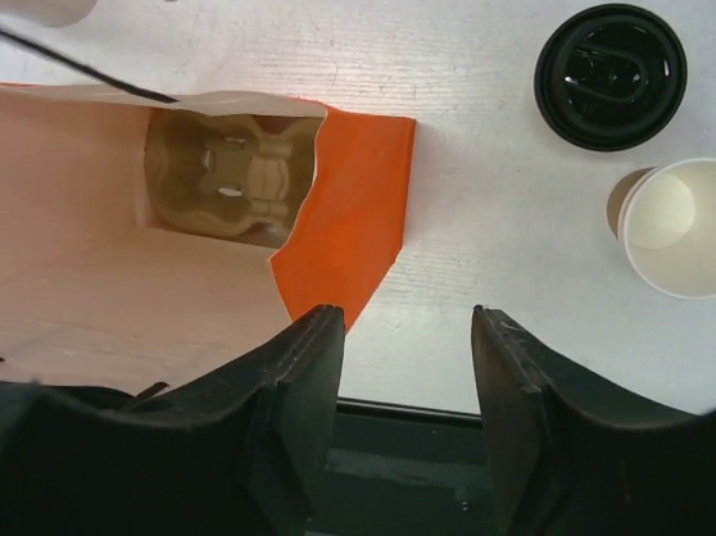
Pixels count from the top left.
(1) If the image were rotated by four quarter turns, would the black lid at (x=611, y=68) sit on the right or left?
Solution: right
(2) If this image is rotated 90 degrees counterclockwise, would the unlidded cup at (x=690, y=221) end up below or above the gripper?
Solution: above
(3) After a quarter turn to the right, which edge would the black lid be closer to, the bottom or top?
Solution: bottom
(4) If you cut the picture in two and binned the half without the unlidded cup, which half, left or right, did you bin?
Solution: left
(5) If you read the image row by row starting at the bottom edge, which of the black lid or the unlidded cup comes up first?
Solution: the unlidded cup
